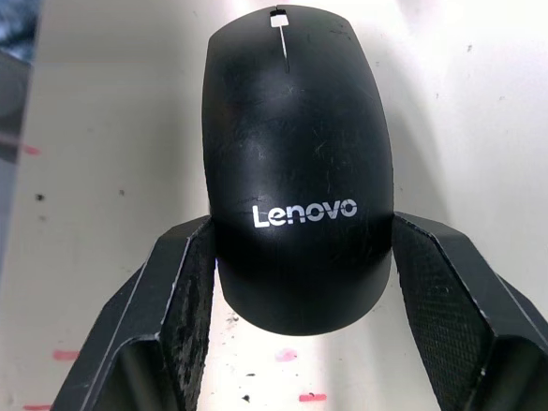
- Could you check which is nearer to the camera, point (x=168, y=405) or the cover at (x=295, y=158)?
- point (x=168, y=405)
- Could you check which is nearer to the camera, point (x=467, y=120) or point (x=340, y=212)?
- point (x=340, y=212)
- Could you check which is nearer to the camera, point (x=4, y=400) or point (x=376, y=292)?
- point (x=376, y=292)
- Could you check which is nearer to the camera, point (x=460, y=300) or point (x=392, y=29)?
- point (x=460, y=300)
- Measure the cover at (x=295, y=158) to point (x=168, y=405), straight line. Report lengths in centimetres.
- 5.7 centimetres
